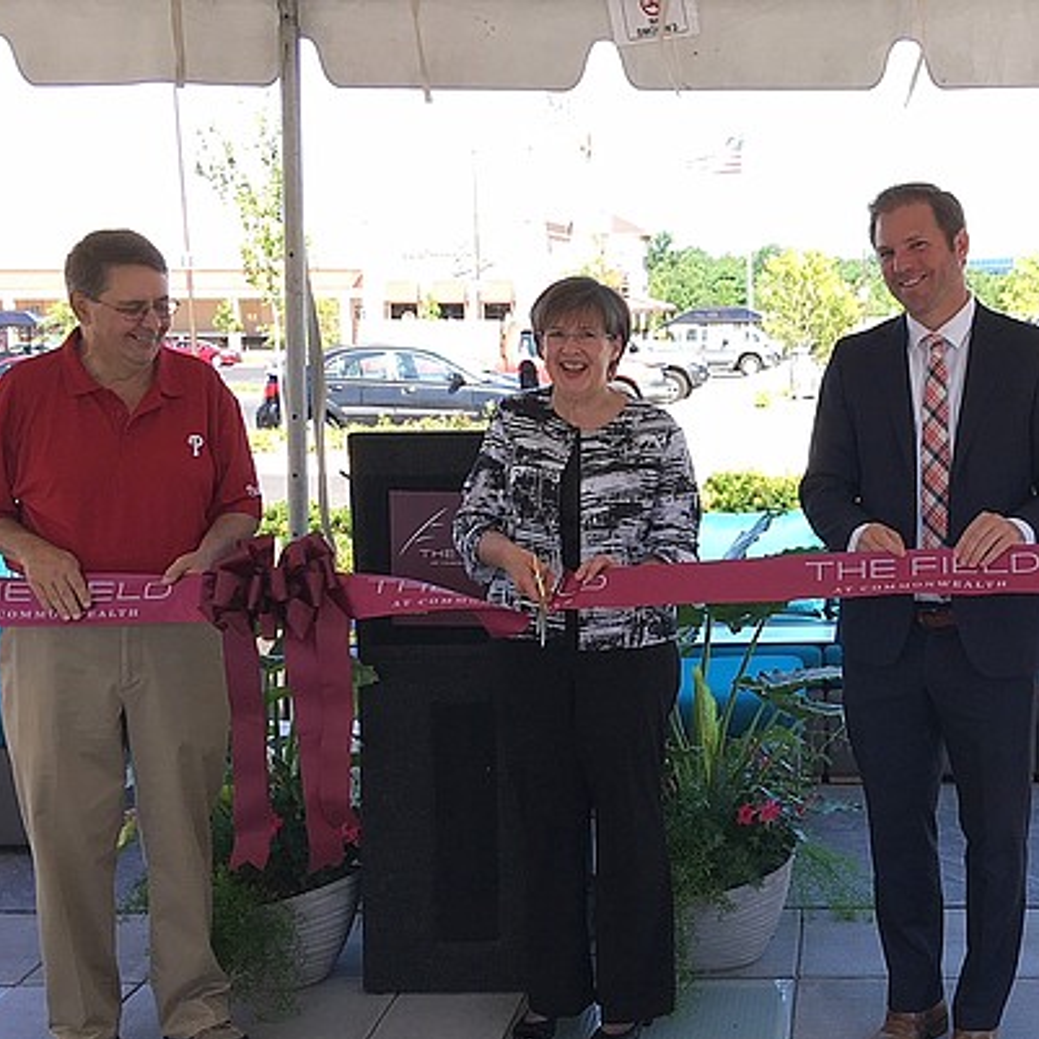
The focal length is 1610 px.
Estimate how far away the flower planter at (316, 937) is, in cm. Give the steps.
Edge pixels: (355, 871), (294, 987)
Real size ≈ 36.2 cm
Apparent size = √((355 − 294)² + (987 − 871)²) = 131 px
Distance from the camera = focal length × real size / apparent size = 1610 × 36.2 / 131 = 444.9 cm
